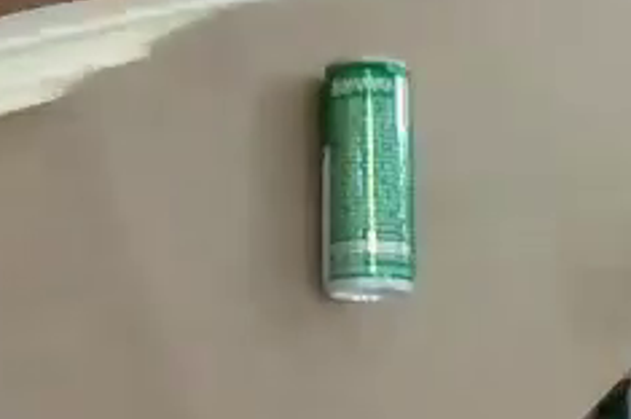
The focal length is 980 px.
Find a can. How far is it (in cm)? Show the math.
Pixel: (366, 178)
Endpoints: (367, 60), (367, 299)
Span in the image = 299 - 60 = 239 px
True span ≈ 13.3 cm
Distance = focal length * true span / span in the image = 980 * 13.3 / 239 = 54.5 cm
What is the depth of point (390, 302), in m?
0.59
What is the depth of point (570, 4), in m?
0.80
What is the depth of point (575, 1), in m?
0.81
